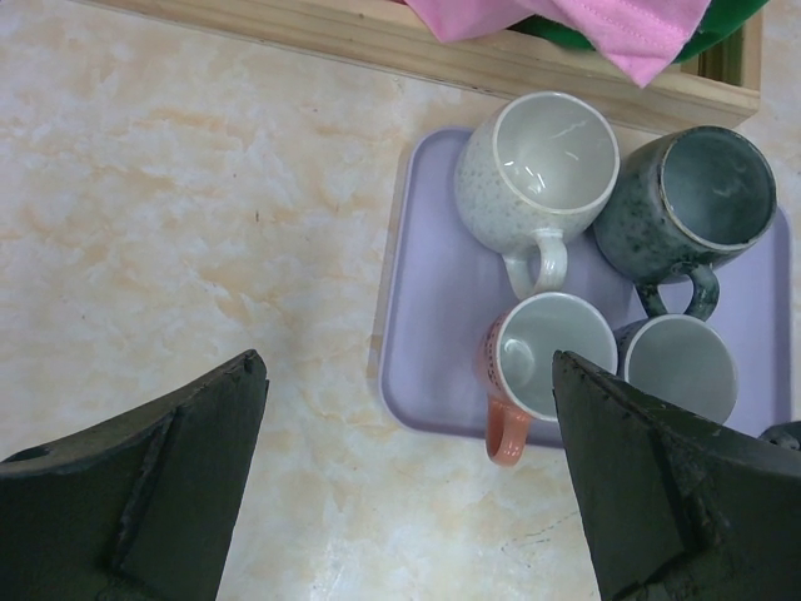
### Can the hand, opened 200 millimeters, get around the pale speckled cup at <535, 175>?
Yep

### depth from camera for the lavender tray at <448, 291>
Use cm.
Estimated at 34.9 centimeters.

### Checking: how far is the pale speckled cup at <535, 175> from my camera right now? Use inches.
14.1 inches or so.

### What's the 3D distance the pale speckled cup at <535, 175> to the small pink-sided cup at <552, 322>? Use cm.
Best guess: 12.0 centimeters.

